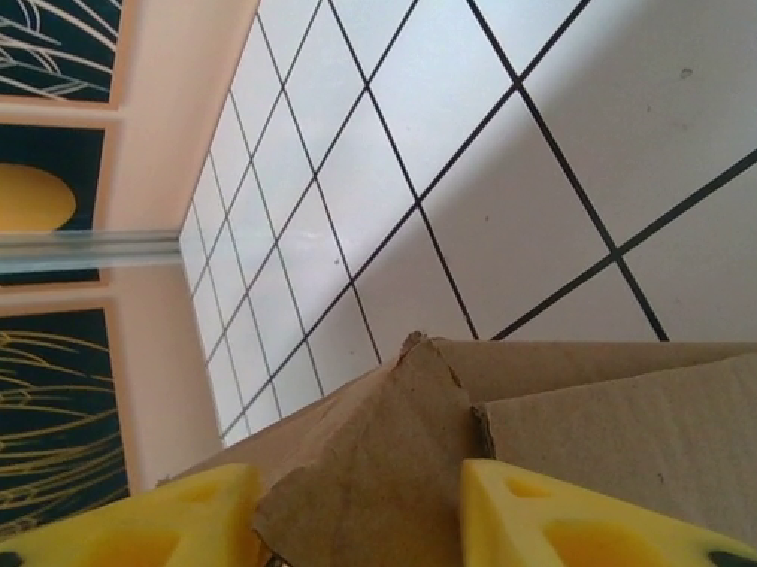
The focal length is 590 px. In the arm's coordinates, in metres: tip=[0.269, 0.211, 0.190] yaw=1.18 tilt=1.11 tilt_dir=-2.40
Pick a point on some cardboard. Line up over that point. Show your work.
Cardboard: at (357, 511)
Spot straight below the gripper: (362, 495)
Error right in the picture ≈ 0.002 m
Error up in the picture ≈ -0.001 m
Picture right, in the arm's axes = (cos(yaw), sin(yaw)) = (cos(1.18), sin(1.18)) = (0.381, 0.925)
Picture up, in the arm's axes = (-sin(yaw), cos(yaw)) = (-0.925, 0.381)
Move = error right × picture right + error up × picture up = 0.002 × (0.381, 0.925) + (-0.001) × (-0.925, 0.381) = (0.002, 0.001) m
Target = tip + move = (0.269, 0.211) + (0.002, 0.001) = (0.271, 0.212) m
Length of the move = √(0.002² + 0.001²) = 0.002 m
Lined up before moving (within 0.02 m)? 0.002 < 0.02, so yes
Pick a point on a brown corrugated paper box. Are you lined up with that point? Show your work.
Brown corrugated paper box: at (705, 434)
Spot straight below the gripper: (362, 495)
Error right in the picture ≈ 0.005 m
Error up in the picture ≈ -0.004 m
Picture right, in the arm's axes = (cos(yaw), sin(yaw)) = (cos(1.18), sin(1.18)) = (0.381, 0.925)
Picture up, in the arm's axes = (-sin(yaw), cos(yaw)) = (-0.925, 0.381)
Move = error right × picture right + error up × picture up = 0.005 × (0.381, 0.925) + (-0.004) × (-0.925, 0.381) = (0.006, 0.003) m
Target = tip + move = (0.269, 0.211) + (0.006, 0.003) = (0.275, 0.214) m
Length of the move = √(0.006² + 0.003²) = 0.007 m
Lined up (within 0.02 m)? 0.007 < 0.02, so yes
